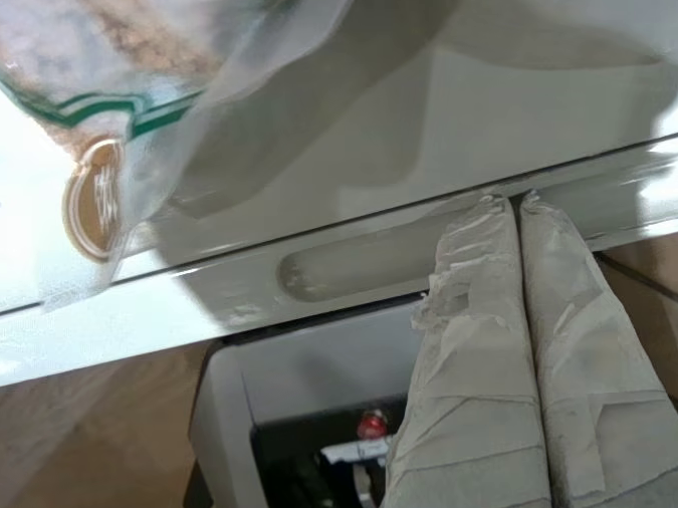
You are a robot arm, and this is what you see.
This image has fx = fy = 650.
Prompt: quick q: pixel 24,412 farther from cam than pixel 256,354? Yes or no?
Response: yes

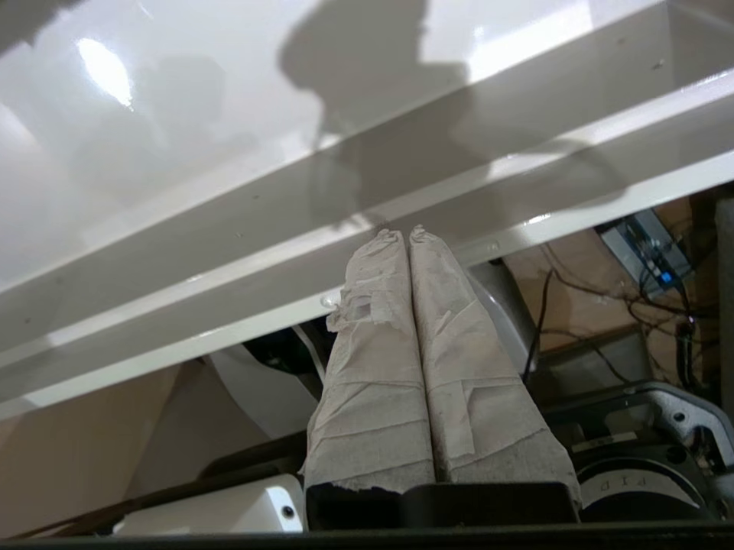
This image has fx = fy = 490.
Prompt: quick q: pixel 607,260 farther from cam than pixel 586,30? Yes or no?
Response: yes

